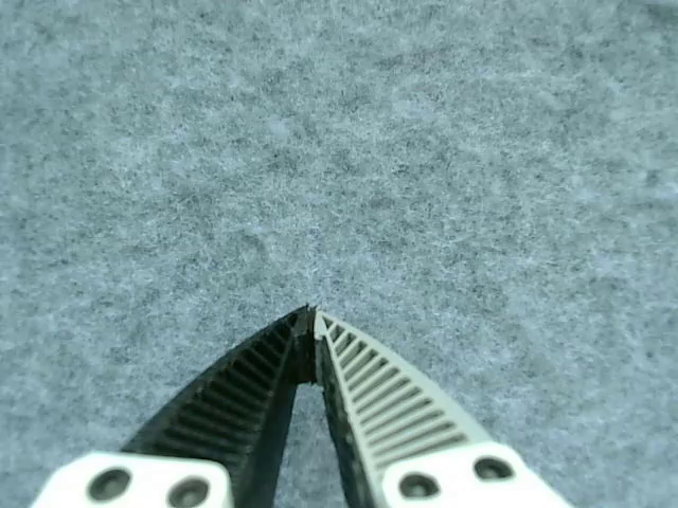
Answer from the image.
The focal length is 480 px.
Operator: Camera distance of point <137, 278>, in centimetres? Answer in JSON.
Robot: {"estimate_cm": 13.5}
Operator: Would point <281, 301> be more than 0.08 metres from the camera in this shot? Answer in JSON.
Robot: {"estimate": true}
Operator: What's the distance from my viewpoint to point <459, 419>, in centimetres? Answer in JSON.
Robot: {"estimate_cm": 8.5}
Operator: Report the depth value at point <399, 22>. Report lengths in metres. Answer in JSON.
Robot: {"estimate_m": 0.142}
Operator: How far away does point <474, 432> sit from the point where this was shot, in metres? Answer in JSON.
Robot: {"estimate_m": 0.081}
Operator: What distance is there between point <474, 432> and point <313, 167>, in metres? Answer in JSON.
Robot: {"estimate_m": 0.085}
